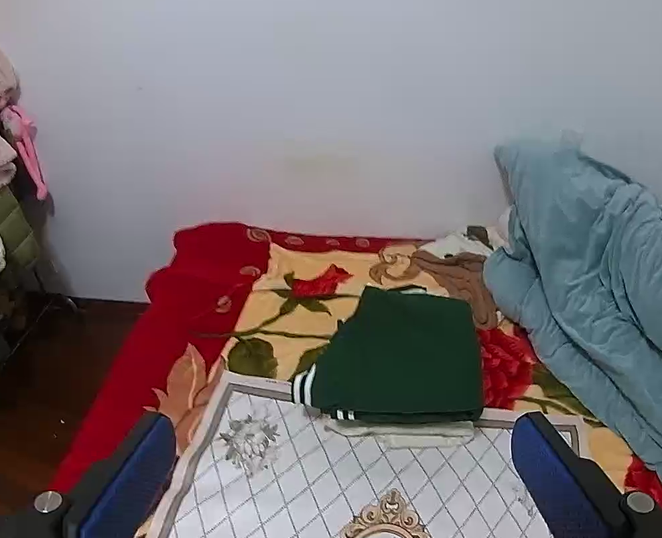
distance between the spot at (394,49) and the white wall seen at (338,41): 164mm
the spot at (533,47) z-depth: 991mm
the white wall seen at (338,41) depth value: 1076mm
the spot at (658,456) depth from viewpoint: 664mm
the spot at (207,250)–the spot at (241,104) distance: 506mm
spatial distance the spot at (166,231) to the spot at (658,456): 1767mm
